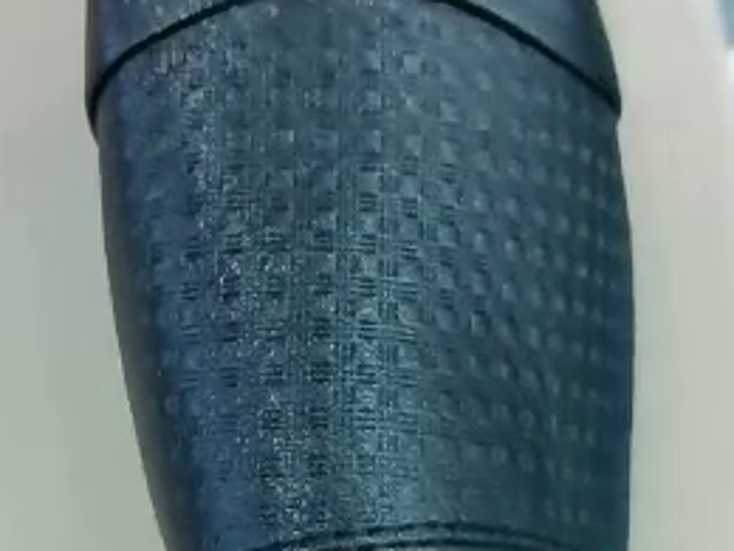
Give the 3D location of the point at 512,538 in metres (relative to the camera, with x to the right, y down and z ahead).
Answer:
(0.018, 0.030, 0.117)

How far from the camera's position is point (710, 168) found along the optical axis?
0.250 meters

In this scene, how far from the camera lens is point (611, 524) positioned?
0.126 metres

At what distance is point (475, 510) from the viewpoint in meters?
0.116

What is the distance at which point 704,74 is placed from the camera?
24.6 centimetres

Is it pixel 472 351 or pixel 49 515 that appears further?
pixel 49 515

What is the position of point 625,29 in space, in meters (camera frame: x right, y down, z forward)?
(0.064, -0.060, 0.241)

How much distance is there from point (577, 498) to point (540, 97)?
0.169ft

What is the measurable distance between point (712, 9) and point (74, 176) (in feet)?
0.529

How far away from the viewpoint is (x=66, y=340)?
0.794 ft

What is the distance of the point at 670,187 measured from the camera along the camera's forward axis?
0.250 metres

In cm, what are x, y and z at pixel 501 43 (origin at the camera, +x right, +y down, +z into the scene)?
(1.8, -3.0, 13.2)

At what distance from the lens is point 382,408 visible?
0.385 feet

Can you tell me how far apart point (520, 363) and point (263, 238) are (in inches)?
1.35

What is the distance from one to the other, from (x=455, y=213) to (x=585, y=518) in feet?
0.133

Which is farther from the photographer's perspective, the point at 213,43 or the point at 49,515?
the point at 49,515

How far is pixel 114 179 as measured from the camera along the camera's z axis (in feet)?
0.430

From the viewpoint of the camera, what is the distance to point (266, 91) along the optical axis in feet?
0.408

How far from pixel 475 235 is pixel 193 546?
5.1 centimetres
